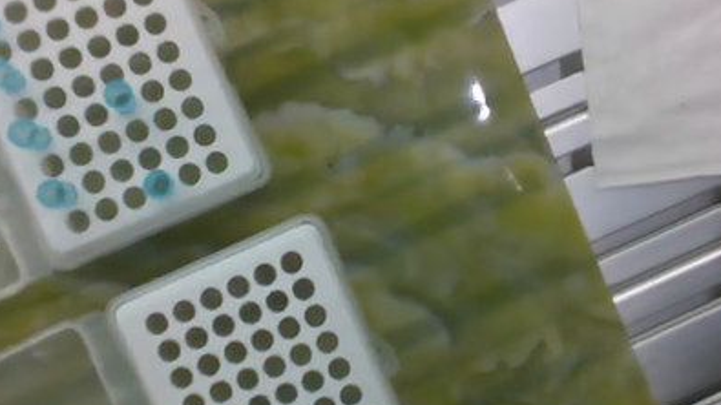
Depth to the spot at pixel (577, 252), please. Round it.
37 centimeters, roughly.

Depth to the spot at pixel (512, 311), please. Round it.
37 centimeters, roughly.

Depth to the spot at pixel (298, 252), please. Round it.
29 centimeters, roughly.

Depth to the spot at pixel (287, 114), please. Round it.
35 centimeters, roughly.

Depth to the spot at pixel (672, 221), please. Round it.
38 centimeters, roughly.

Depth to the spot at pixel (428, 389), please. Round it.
36 centimeters, roughly.

